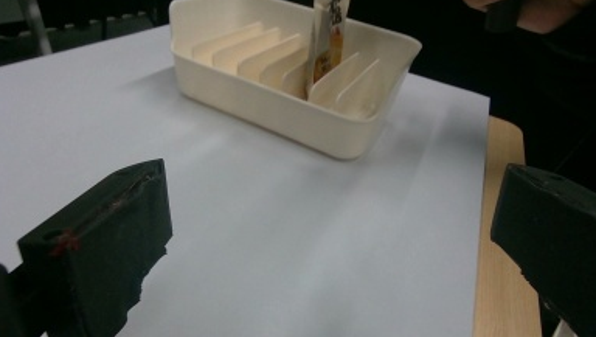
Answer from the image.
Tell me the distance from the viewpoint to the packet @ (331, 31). About 12.2 inches.
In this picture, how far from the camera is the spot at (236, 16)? About 16.3 inches.
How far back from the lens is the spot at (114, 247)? About 2.6 inches.
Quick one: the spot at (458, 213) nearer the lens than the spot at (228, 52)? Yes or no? Yes.
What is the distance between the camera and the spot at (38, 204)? About 9.0 inches.
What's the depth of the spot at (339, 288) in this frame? About 8.4 inches.
